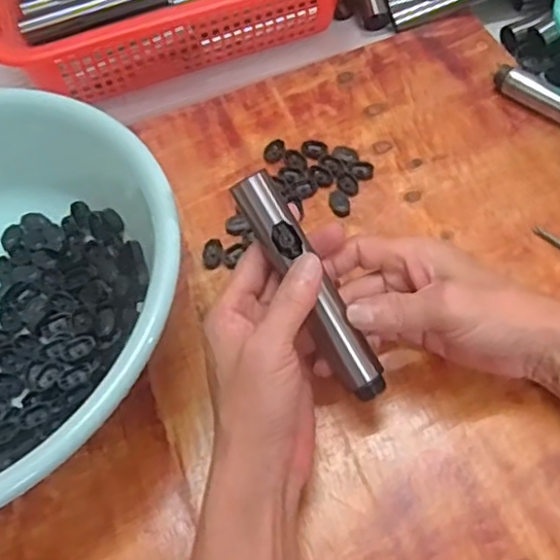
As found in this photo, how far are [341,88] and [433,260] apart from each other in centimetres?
24.8

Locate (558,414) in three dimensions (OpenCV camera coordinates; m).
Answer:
(0.176, 0.084, 0.424)

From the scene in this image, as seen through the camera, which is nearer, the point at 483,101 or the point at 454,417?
the point at 454,417

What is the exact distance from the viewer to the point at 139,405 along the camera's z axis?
0.453 metres

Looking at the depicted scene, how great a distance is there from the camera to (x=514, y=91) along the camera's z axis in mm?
547

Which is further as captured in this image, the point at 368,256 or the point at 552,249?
the point at 552,249

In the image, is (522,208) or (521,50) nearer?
(522,208)

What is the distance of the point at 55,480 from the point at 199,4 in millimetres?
386

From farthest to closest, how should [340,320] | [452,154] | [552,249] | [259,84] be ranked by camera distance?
[259,84]
[452,154]
[552,249]
[340,320]

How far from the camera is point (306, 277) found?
1.243ft

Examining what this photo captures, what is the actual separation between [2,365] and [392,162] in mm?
329

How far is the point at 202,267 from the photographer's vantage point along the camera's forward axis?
0.500 meters

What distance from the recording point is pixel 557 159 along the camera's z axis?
0.523m

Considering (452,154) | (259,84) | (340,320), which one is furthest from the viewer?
(259,84)

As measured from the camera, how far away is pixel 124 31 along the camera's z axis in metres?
0.545

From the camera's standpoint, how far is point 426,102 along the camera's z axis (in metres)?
0.566

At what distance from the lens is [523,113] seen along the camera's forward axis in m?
0.546

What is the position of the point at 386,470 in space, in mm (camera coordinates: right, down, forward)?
(66, 116, 420)

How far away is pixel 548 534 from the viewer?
15.57 inches

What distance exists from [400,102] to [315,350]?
26.3cm

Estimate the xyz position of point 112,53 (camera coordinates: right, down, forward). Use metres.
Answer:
(-0.143, -0.194, 0.553)

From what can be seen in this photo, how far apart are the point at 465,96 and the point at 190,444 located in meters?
0.367

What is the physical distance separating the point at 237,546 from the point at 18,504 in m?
0.157
